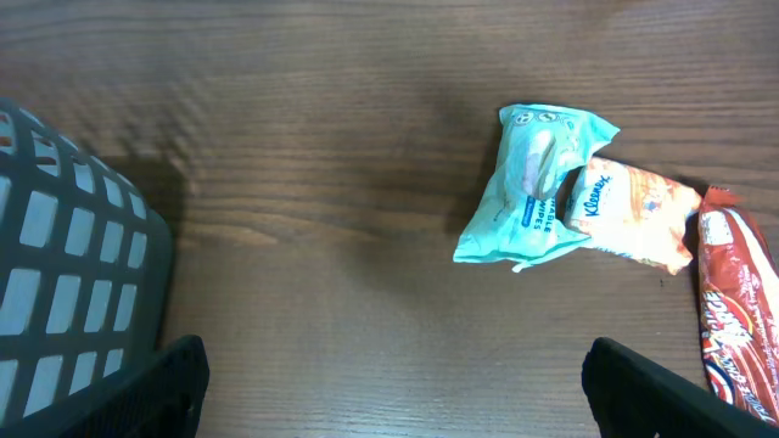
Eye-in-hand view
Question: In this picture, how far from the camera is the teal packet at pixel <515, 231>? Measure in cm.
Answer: 22.6 cm

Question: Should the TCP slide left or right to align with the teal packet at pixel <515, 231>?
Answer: right

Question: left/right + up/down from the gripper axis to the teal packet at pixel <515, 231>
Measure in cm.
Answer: right by 7.1 cm, down by 3.3 cm

